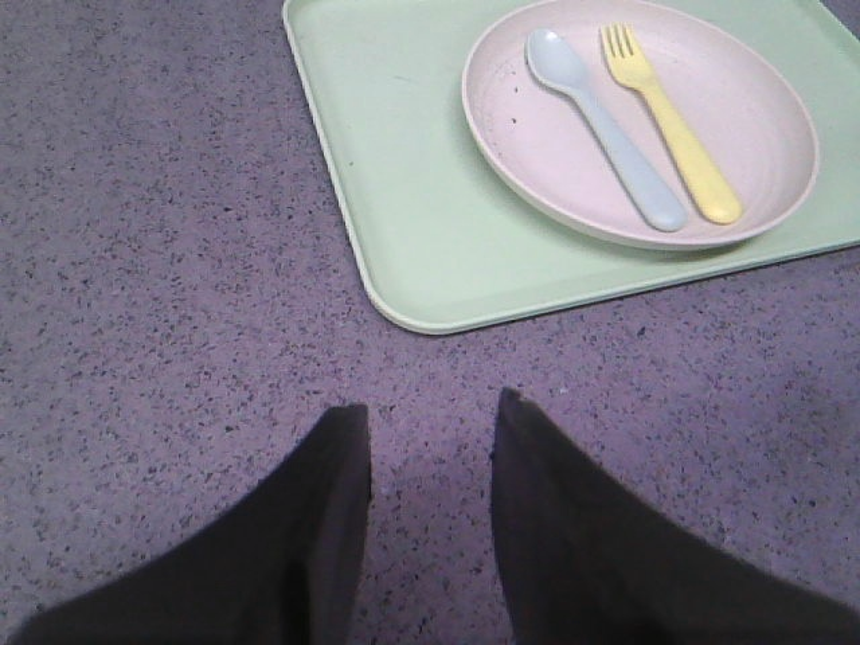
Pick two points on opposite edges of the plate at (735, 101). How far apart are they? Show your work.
Actual span ≈ 19.4 cm
Edges: (464, 72), (814, 177)
Apparent span = √((814 - 464)² + (177 - 72)²) = 365 px
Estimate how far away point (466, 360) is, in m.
0.300
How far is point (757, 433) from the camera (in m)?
0.295
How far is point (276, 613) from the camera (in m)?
0.064
